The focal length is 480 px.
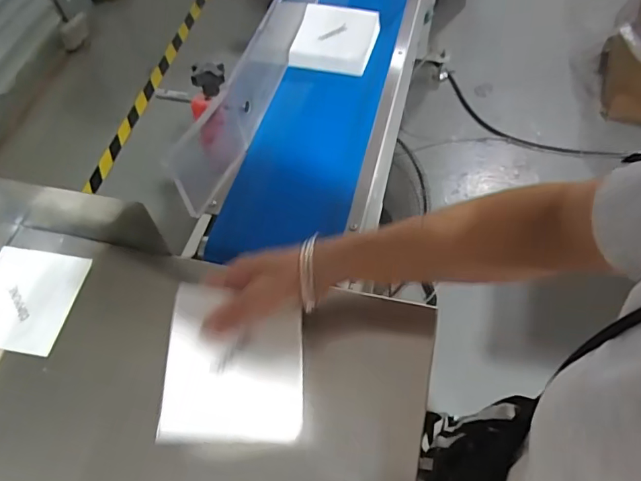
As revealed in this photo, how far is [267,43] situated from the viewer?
0.708m

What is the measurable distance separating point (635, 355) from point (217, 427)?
323 millimetres

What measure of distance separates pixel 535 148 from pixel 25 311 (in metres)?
1.728

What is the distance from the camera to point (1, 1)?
1831mm

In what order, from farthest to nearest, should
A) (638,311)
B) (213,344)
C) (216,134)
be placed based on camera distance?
(216,134), (213,344), (638,311)

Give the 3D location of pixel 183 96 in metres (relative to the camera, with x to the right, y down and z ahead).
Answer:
(-0.180, -0.189, 0.626)

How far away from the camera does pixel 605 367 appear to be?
23.3 centimetres

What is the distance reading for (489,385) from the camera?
1262 millimetres

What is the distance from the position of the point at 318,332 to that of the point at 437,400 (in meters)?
0.861

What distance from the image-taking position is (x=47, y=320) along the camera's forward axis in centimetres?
50.9

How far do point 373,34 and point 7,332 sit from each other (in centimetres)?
63.0

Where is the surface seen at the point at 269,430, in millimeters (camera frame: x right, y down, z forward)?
(-46, 169, 423)

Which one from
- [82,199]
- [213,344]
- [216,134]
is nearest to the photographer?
[213,344]

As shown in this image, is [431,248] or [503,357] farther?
[503,357]

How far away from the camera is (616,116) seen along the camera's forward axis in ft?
6.376

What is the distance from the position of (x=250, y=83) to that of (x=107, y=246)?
281mm

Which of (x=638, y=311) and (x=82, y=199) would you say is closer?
(x=638, y=311)

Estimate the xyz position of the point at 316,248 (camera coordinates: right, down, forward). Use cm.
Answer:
(-0.3, 0.7, 43.2)

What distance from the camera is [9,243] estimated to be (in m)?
0.570

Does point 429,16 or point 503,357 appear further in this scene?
point 429,16

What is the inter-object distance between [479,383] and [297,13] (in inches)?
39.87

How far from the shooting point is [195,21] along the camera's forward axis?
7.721ft

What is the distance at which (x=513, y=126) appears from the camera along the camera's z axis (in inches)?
71.27
